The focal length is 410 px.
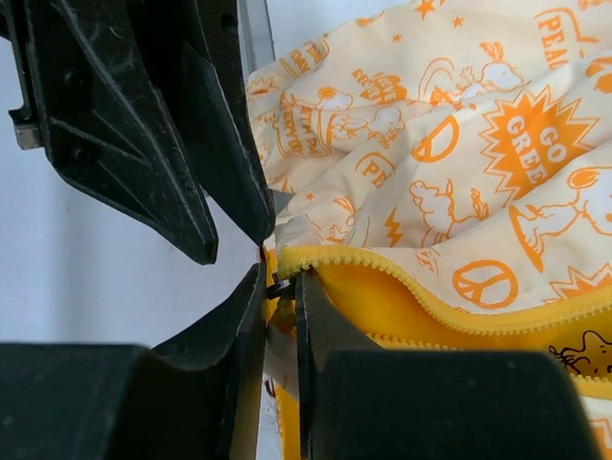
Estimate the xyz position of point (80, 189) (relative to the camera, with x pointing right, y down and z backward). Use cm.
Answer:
(-8.8, -1.6, -15.8)

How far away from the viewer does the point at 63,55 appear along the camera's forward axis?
0.138m

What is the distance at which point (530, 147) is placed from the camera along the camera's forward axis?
22.8 cm

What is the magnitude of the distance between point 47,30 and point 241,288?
4.18 inches

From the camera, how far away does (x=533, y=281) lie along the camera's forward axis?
0.623ft

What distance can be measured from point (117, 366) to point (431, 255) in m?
0.191

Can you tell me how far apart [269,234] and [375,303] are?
5.0 cm

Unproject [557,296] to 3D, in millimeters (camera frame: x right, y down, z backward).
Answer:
(114, 30, -185)

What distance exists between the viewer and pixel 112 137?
14.7 centimetres

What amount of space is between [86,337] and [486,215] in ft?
1.359

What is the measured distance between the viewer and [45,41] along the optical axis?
5.23 inches

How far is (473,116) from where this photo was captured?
0.230m

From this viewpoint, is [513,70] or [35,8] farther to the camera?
[513,70]

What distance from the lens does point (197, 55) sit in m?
0.151

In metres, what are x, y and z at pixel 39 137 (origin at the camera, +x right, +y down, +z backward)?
(-0.105, -0.036, -0.158)

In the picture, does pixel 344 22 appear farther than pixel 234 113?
Yes

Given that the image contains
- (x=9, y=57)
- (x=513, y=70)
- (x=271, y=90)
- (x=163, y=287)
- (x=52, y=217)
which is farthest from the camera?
(x=9, y=57)

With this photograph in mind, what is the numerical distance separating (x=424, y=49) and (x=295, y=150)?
0.385 ft

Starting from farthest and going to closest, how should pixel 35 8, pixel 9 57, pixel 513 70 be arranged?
pixel 9 57
pixel 513 70
pixel 35 8

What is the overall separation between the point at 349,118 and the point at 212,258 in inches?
7.06

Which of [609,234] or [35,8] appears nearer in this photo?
[35,8]

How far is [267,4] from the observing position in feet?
1.252

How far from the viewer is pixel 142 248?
1.350 feet
